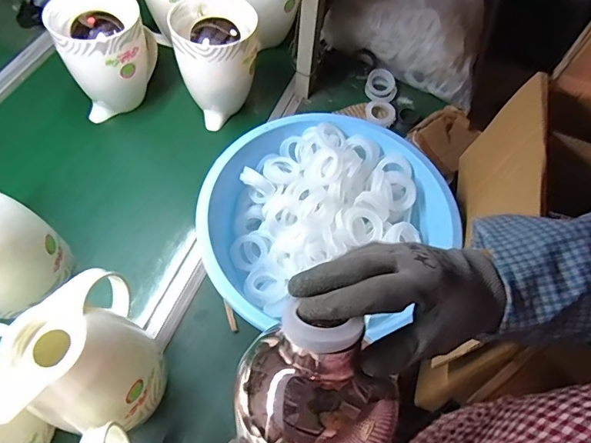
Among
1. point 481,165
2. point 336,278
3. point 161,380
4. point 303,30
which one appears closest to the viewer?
point 336,278

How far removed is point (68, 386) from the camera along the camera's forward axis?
45.1 centimetres

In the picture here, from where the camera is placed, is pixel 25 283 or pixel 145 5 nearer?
pixel 25 283

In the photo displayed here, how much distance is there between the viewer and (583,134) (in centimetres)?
64.5

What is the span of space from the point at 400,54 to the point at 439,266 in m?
0.727

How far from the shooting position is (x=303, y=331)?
10.81 inches

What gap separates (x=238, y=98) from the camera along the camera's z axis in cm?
83.1

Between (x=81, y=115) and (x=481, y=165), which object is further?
(x=81, y=115)

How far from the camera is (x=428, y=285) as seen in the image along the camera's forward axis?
0.287m

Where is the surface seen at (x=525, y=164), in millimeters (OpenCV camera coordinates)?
(345, -86, 640)

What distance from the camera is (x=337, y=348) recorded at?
0.273 meters

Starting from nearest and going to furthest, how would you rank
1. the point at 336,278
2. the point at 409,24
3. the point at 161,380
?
the point at 336,278
the point at 161,380
the point at 409,24

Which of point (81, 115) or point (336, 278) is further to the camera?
point (81, 115)

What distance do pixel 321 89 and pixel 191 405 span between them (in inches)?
26.07

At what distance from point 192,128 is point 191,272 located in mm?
347

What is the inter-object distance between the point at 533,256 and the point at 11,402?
0.488 metres

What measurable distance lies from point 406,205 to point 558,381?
32.7 centimetres

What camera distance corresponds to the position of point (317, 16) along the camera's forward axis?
2.470ft

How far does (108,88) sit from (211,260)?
43.9 centimetres

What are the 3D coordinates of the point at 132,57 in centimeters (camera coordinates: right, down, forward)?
(-28.5, -28.8, 74.9)

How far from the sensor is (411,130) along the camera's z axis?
840mm

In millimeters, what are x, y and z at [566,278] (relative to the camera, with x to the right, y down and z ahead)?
(195, 41, 308)

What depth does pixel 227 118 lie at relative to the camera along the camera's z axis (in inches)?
34.04
